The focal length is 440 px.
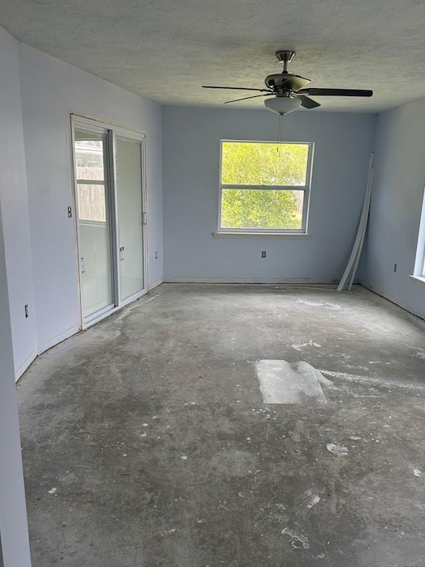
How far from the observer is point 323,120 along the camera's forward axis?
6.35m

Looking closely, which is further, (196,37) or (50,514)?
(196,37)

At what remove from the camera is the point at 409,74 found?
4.05 m

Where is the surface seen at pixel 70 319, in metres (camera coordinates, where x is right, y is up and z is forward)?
(-1.38, -0.36, 4.29)

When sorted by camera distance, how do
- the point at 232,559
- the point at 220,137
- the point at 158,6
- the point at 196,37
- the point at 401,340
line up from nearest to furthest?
the point at 232,559, the point at 158,6, the point at 196,37, the point at 401,340, the point at 220,137

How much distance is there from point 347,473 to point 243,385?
116 centimetres

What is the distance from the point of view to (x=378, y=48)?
3.28m

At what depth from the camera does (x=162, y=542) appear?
71.8 inches

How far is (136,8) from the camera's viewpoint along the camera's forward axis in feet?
8.48

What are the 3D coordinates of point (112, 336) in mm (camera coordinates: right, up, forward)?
(-986, -530, 4340)

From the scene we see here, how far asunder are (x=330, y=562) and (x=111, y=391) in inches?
76.1

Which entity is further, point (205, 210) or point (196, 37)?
point (205, 210)

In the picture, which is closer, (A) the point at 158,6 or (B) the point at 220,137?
(A) the point at 158,6

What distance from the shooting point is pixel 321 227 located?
6.68 m

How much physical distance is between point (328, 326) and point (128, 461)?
119 inches

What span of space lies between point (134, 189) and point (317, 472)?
4.15m

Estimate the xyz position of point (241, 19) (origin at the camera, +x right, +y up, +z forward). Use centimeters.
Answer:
(18, 159, 273)

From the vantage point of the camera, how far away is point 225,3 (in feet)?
8.14

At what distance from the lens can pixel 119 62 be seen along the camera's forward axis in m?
3.84

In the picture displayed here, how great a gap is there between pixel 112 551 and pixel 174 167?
5.45 m

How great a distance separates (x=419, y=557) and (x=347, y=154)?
569cm

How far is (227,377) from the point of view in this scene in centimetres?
345

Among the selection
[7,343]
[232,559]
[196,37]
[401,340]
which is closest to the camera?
[7,343]
